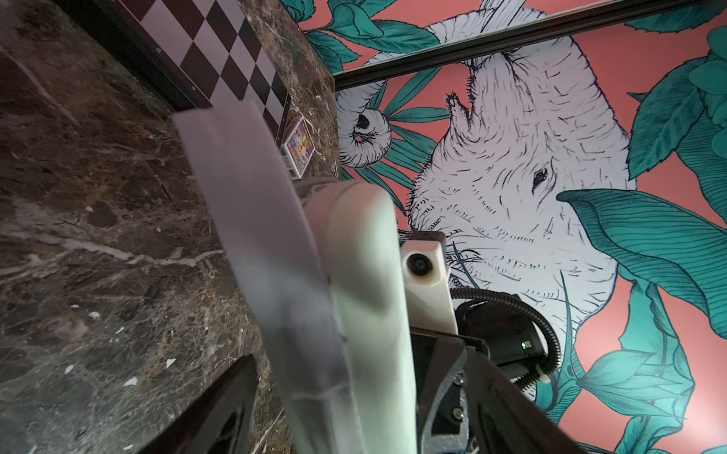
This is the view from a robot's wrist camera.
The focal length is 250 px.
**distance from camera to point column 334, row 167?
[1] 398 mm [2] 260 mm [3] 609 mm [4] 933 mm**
3

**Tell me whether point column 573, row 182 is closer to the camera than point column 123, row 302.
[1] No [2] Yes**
1

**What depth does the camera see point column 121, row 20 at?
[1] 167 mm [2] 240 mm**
1

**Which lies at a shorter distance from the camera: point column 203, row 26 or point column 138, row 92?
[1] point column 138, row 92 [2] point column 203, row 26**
1

